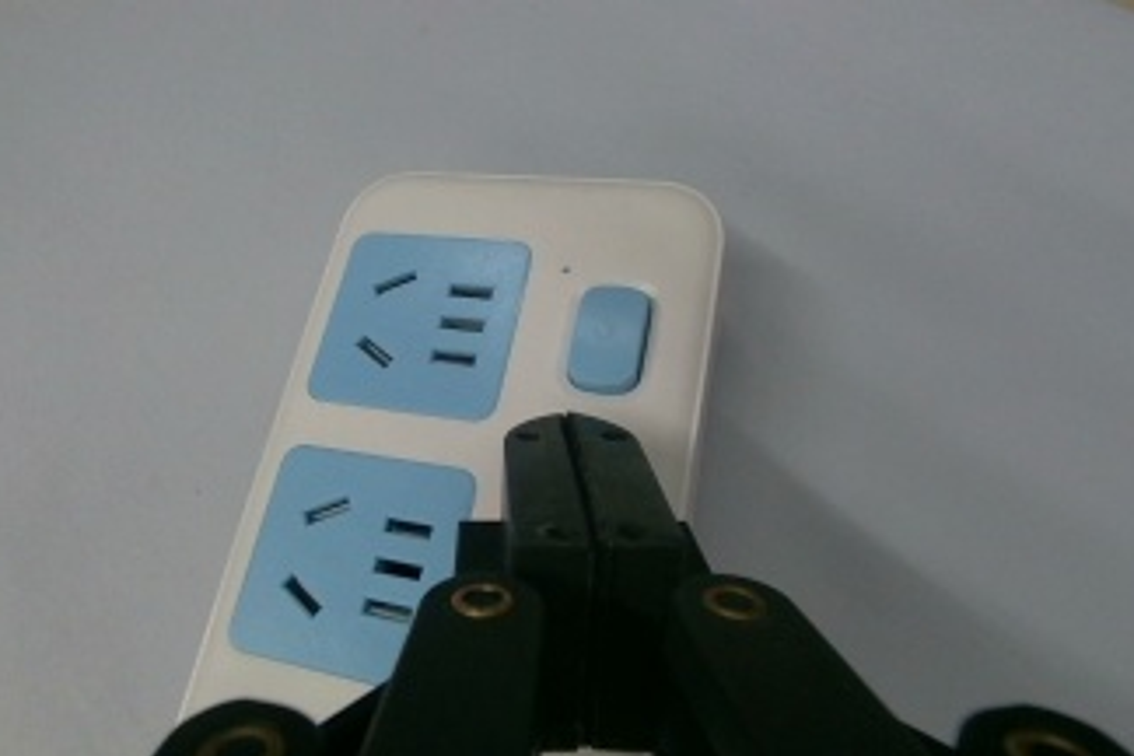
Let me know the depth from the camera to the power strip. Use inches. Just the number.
4.7

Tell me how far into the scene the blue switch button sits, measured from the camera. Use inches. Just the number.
4.8

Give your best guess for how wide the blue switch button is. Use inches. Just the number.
0.4

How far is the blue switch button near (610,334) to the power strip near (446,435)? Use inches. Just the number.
1.2

